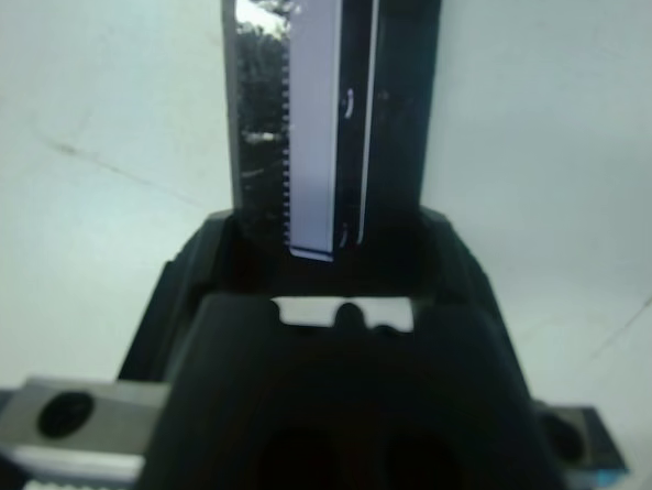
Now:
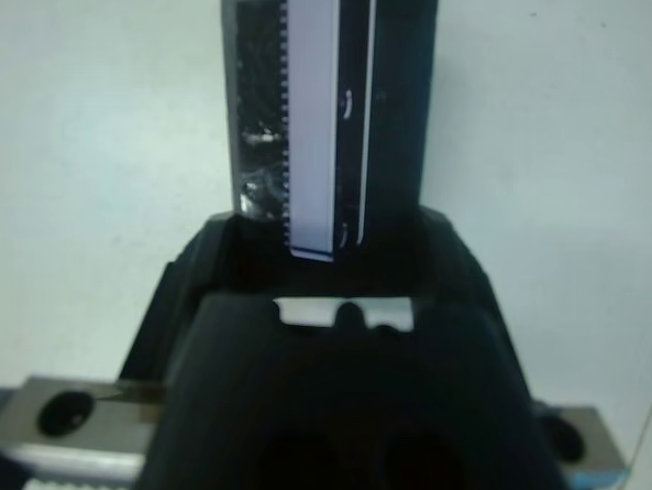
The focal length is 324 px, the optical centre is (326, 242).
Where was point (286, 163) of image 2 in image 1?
moved
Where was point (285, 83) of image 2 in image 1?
moved
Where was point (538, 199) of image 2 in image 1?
out of view
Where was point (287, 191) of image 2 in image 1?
moved
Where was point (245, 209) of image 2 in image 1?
moved
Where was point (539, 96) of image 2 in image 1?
out of view
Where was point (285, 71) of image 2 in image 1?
moved
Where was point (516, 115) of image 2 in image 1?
out of view
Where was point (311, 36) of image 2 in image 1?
moved
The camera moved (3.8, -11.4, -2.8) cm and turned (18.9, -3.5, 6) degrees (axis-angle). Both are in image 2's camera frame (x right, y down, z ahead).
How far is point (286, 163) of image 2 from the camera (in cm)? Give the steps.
Match in image 1: it moved, so can't triangulate
Depth ≈ 9.1 cm
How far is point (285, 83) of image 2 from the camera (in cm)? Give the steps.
Match in image 1: it moved, so can't triangulate
Depth ≈ 8.4 cm
